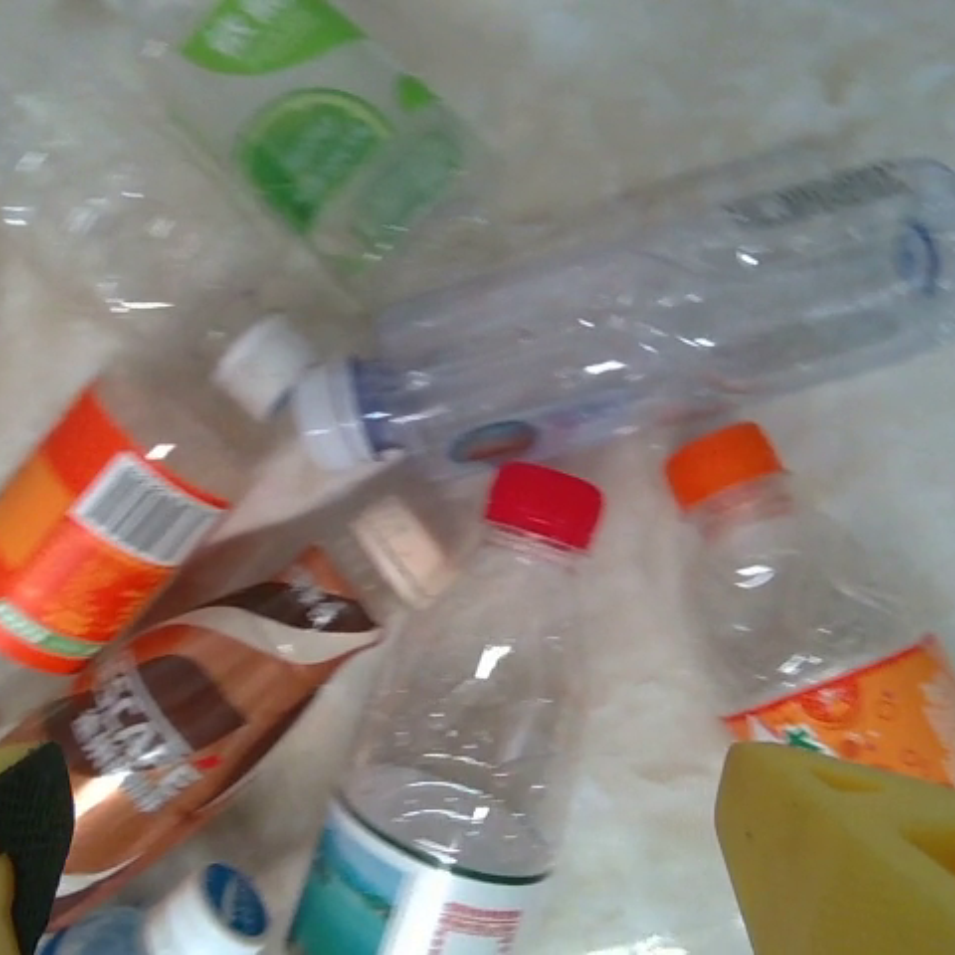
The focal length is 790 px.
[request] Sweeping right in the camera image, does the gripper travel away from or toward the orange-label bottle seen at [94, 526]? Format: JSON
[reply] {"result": "away from"}
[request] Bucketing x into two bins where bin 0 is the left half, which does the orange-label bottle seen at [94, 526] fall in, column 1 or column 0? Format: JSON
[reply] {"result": "column 0"}
